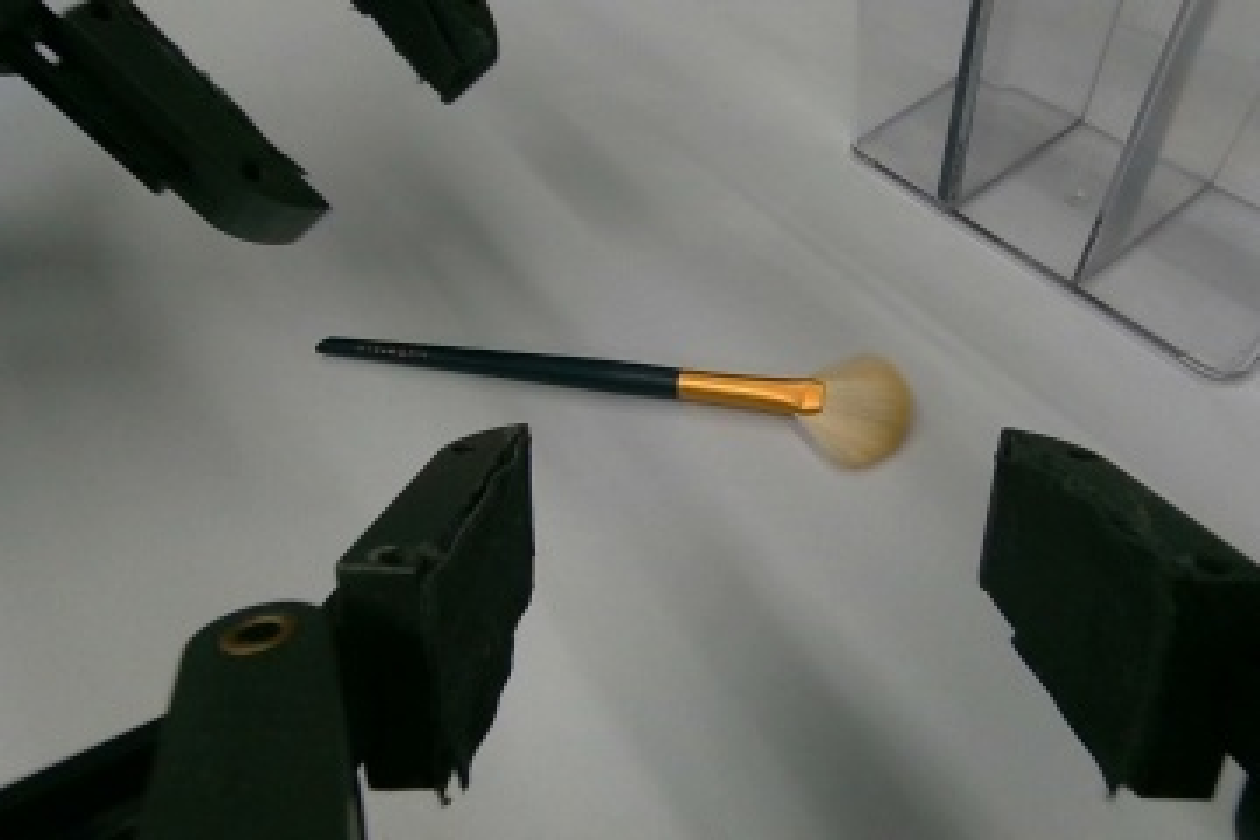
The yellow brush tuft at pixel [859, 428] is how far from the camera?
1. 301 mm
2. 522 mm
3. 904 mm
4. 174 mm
4
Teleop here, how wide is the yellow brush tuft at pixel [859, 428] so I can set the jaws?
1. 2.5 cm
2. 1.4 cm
1
